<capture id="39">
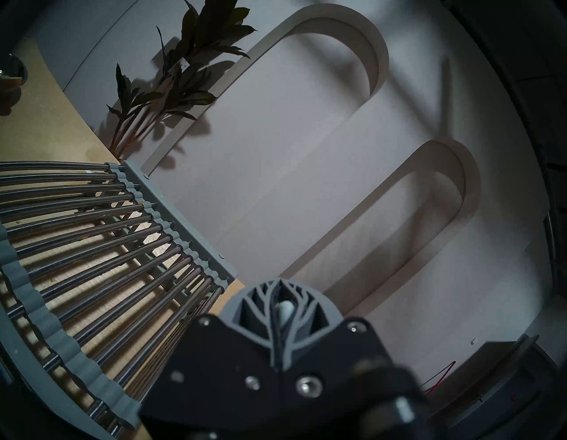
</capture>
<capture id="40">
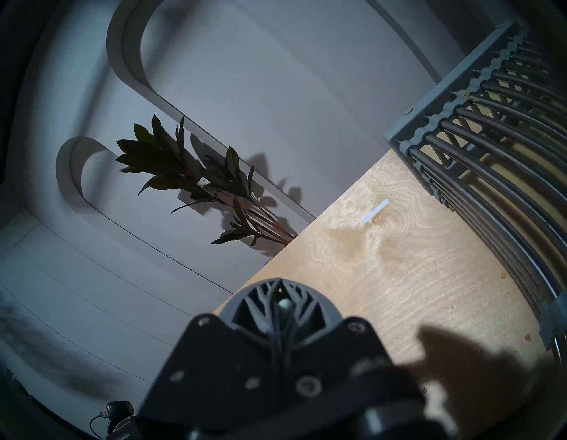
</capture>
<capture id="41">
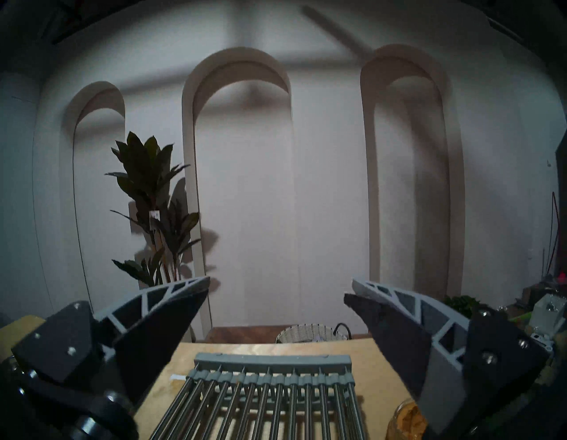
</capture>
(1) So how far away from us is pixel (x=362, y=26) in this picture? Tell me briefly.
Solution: The depth at pixel (x=362, y=26) is 1.39 m.
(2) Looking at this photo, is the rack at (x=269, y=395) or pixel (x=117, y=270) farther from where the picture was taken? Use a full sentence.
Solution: Between the rack at (x=269, y=395) and pixel (x=117, y=270), the more distant from the lens is pixel (x=117, y=270).
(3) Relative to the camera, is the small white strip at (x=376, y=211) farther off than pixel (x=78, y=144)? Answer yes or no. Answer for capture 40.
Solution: no
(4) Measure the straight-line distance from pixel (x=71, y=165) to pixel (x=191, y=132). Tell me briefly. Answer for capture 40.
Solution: As the crow flies, pixel (x=71, y=165) to pixel (x=191, y=132) is 1.36 m.
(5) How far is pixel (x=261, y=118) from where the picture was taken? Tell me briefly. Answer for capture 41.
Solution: Looking through the camera, pixel (x=261, y=118) is about 1.65 m away.
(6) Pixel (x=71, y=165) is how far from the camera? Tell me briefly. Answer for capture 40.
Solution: Pixel (x=71, y=165) is at a depth of 1.64 m.
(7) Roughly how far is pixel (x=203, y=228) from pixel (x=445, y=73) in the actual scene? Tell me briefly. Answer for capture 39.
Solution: Going straight from pixel (x=203, y=228) to pixel (x=445, y=73) covers 2.28 m.
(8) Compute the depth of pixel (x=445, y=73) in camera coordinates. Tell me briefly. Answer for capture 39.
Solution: Pixel (x=445, y=73) lies at roughly 1.34 m from the camera.
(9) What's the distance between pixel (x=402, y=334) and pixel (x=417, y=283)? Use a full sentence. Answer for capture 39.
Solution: Taking depth into account, pixel (x=402, y=334) and pixel (x=417, y=283) are 0.52 m apart.
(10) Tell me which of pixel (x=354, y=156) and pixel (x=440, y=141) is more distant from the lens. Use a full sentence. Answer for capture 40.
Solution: Of the pair pixel (x=354, y=156) and pixel (x=440, y=141), the one farther out is pixel (x=354, y=156).
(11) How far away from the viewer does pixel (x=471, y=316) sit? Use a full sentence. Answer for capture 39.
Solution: As far as I can tell, pixel (x=471, y=316) is 2.07 m from the camera.
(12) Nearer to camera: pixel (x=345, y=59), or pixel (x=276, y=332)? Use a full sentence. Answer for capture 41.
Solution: Of pixel (x=345, y=59) and pixel (x=276, y=332), the one in front from the camera's view is pixel (x=345, y=59).
